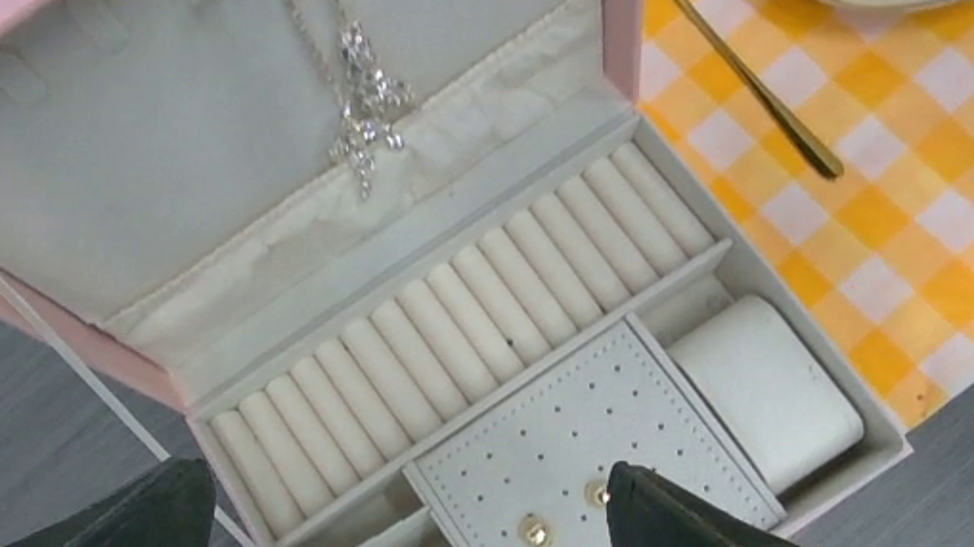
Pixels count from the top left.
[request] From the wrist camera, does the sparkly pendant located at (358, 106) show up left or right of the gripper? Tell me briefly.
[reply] To grasp the sparkly pendant located at (358, 106), the jaws have to slide left.
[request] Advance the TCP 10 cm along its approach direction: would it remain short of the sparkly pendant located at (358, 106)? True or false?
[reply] True.
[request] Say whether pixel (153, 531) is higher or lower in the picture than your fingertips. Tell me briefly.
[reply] In the picture, pixel (153, 531) appears lower than the fingertips.
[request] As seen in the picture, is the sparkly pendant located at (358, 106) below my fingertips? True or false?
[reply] False.
